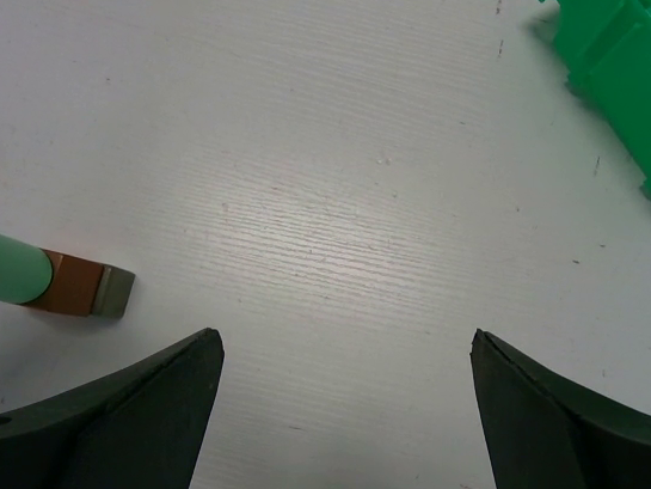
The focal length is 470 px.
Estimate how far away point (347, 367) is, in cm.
28.7
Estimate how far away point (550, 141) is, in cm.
31.5
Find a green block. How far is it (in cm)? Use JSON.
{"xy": [10, 269], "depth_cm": 20.0}
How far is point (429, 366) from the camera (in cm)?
29.1
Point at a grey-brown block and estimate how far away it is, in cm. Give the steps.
Pixel: (116, 292)
Opposite edges: (106, 318), (120, 270)
Size in the image = √((120 - 106)² + (318 - 270)²) = 50 px
Actual size ≈ 2.8 cm
Distance from the camera = focal length · actual size / size in the image = 470 · 2.8 / 50 = 26.3 cm
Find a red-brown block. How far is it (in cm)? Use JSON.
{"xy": [67, 287], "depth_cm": 23.6}
